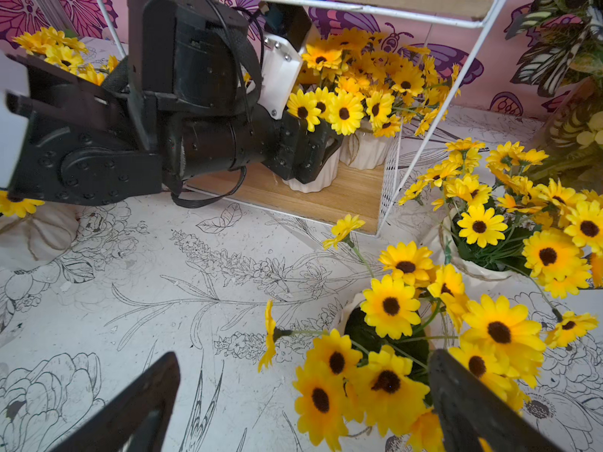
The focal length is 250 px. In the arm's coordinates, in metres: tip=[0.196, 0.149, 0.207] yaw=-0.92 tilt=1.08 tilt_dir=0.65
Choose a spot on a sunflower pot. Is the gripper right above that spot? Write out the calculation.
Sunflower pot: pixel (32, 239)
Spot straight below the gripper: (305, 382)
Offset right in the picture ≈ -0.317 m
Offset up in the picture ≈ 0.140 m
Picture right, in the arm's axes = (cos(yaw), sin(yaw)) = (cos(-0.92), sin(-0.92)) = (0.606, -0.796)
Picture up, in the arm's axes = (-sin(yaw), cos(yaw)) = (0.796, 0.606)
Move = offset right × picture right + offset up × picture up = -0.317 × (0.606, -0.796) + 0.140 × (0.796, 0.606) = (-0.081, 0.337) m
Target = tip + move = (0.196, 0.149) + (-0.081, 0.337) = (0.115, 0.486) m
Distance to move = √((-0.081)² + 0.337²) = 0.347 m
Lined up (within 0.02 m)? 0.347 ≥ 0.02, so no
